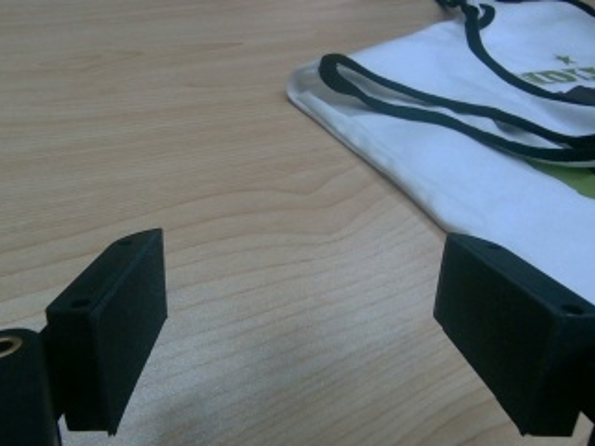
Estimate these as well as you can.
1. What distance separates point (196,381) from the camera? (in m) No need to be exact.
0.12 m.
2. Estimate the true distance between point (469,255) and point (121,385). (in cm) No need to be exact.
8 cm.
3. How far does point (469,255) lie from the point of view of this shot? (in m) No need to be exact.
0.09 m.
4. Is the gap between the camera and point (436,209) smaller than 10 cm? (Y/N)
N.
